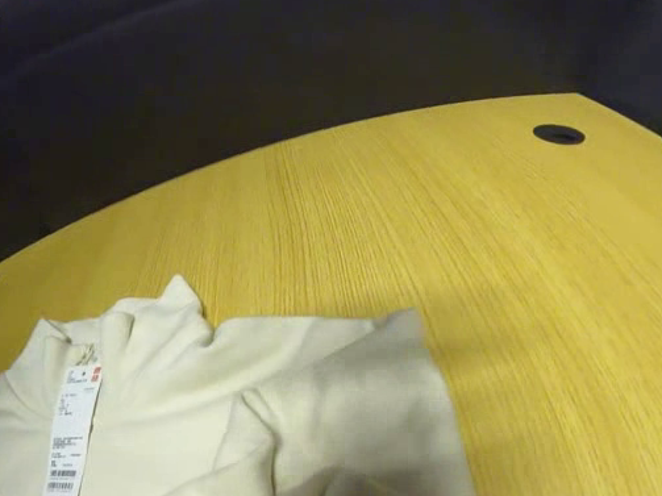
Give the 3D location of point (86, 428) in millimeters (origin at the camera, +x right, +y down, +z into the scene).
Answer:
(-147, 116, 200)

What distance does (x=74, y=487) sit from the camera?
0.167 meters

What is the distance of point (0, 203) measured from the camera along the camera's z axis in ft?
1.312

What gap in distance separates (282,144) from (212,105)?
0.323 feet

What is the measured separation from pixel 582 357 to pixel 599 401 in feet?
0.095

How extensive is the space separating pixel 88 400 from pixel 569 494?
273 millimetres

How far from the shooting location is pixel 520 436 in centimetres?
15.6

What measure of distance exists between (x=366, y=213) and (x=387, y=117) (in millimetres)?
221

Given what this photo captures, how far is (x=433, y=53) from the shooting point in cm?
42.6

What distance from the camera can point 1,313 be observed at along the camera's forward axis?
0.361 meters

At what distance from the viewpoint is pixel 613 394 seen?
0.523 ft

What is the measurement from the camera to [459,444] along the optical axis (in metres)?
0.151

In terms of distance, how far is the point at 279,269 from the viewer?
292 mm

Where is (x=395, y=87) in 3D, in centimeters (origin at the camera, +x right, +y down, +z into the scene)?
(7.8, -21.9, 46.5)

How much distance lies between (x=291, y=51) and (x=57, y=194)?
1.061 ft

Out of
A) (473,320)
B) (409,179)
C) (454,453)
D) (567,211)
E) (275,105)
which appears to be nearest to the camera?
(454,453)

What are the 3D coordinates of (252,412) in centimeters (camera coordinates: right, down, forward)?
(-3.7, 8.7, 18.2)

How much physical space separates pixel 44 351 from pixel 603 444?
365 millimetres

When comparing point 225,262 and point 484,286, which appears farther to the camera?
point 225,262

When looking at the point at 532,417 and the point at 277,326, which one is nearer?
the point at 532,417

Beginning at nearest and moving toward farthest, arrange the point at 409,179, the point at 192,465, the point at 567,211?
the point at 192,465
the point at 567,211
the point at 409,179

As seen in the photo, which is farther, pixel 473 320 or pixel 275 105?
pixel 275 105

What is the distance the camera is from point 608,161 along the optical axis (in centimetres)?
32.8
